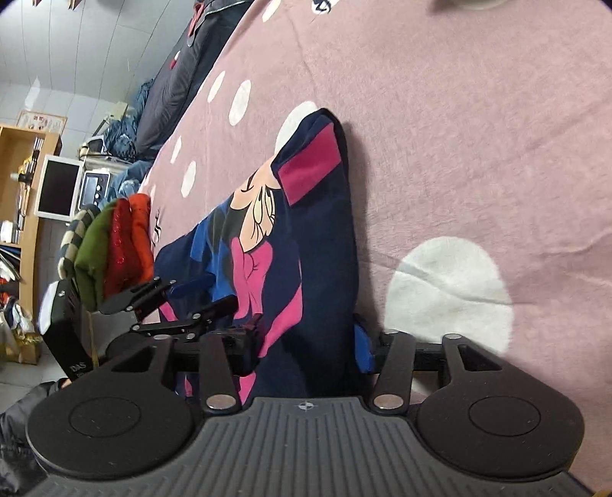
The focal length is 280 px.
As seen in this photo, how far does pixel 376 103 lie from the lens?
14.6 cm

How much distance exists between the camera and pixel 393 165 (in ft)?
0.434

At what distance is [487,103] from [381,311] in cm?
10.6

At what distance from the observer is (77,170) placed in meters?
1.215

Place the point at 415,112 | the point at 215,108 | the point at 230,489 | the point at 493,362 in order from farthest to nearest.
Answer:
the point at 215,108 > the point at 415,112 > the point at 493,362 > the point at 230,489

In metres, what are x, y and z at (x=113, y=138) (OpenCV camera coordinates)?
(-1.400, -0.794, 1.621)

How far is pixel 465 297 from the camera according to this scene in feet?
0.314

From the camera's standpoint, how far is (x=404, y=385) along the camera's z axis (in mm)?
62

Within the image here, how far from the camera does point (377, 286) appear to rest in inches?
5.23

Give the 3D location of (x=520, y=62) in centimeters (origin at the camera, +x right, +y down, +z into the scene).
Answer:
(9.4, -8.3, 8.0)

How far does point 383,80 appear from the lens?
0.475 feet

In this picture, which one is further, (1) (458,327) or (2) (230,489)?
(1) (458,327)

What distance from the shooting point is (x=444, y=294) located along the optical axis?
0.104 meters

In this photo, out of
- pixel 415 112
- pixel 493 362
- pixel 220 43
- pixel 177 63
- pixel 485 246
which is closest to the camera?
pixel 493 362

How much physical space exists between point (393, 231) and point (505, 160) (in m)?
0.061

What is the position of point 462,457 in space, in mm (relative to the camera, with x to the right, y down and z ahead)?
(28, 38, 36)

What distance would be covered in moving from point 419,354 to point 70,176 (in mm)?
1839

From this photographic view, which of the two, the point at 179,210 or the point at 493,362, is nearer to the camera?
the point at 493,362

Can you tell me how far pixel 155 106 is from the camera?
125.5cm

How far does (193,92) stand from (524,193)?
130.9 cm

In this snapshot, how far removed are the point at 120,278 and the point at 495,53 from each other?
0.707 metres

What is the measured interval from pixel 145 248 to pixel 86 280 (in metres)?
0.175

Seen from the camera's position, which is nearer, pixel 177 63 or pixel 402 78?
pixel 402 78
